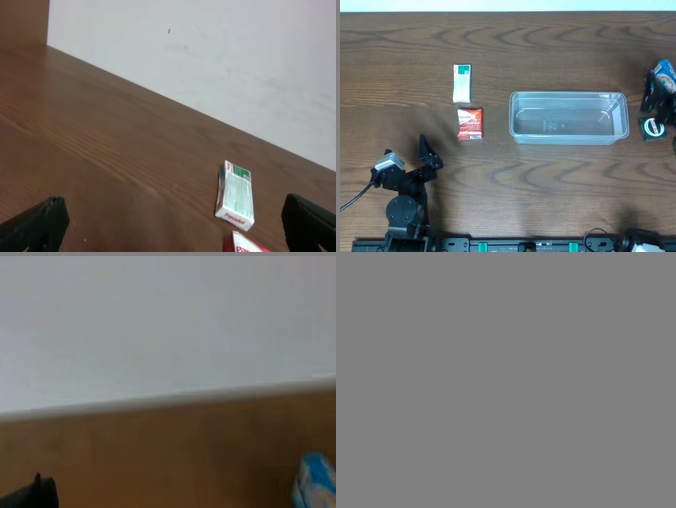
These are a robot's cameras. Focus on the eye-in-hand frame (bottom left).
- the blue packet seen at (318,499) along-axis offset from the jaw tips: 209 mm
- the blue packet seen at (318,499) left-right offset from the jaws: right: 156 mm
